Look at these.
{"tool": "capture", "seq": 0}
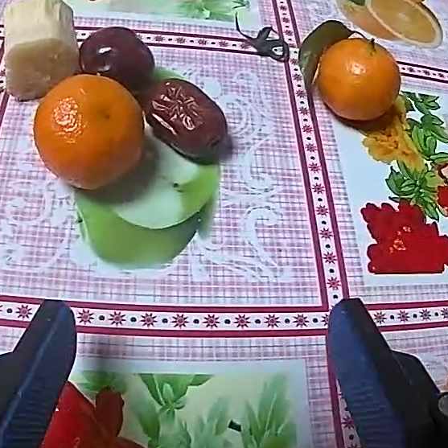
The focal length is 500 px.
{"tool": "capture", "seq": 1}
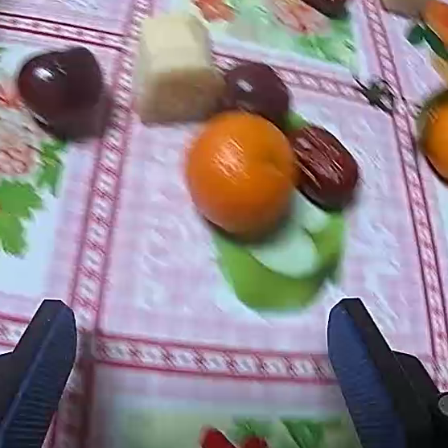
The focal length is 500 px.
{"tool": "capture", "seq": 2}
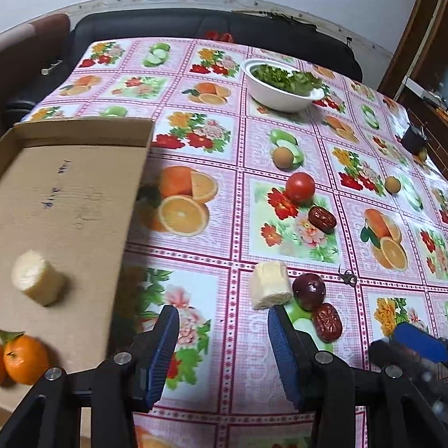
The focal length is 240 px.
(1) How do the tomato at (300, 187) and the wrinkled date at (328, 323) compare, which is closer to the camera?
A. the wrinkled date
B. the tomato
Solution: A
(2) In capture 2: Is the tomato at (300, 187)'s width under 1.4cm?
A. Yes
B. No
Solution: B
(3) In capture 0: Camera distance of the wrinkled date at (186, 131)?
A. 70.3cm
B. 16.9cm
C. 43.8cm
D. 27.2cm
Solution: B
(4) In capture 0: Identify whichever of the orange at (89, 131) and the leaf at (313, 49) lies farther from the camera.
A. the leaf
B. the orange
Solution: A
